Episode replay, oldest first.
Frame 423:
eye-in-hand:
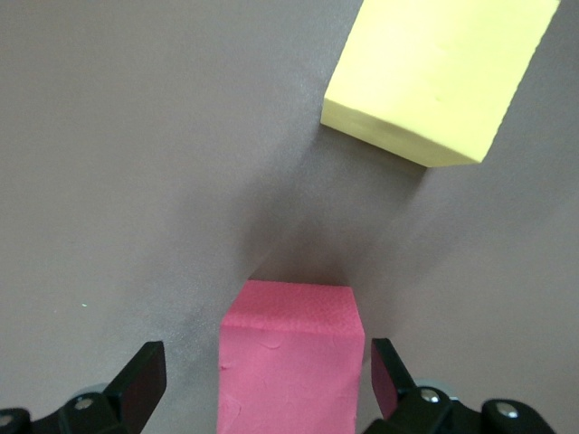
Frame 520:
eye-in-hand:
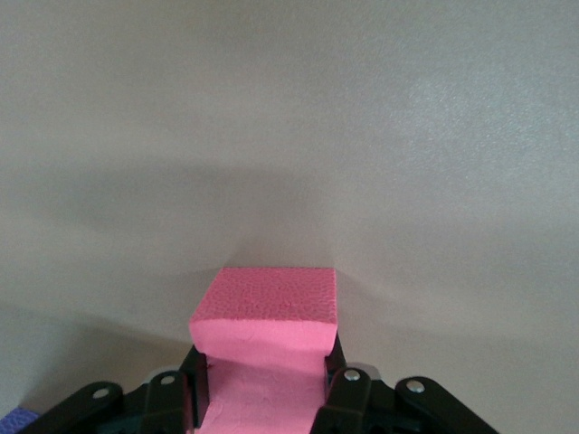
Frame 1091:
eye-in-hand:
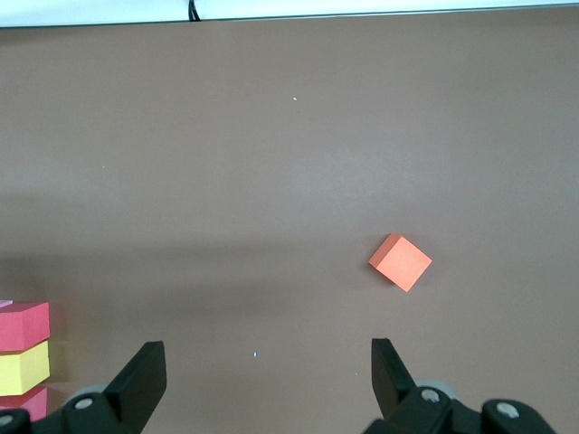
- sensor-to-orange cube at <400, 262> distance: 52 cm.
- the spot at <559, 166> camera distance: 57 cm.
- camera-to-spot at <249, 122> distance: 58 cm.
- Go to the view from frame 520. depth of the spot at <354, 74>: 16 cm.
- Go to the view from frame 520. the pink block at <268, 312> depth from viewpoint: 13 cm.
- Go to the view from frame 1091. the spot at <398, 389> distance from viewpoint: 11 cm.
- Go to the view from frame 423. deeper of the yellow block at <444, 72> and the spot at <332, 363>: The spot at <332, 363>.
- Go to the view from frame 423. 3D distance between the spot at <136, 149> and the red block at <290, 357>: 14 cm.
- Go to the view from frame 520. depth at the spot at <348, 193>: 17 cm.
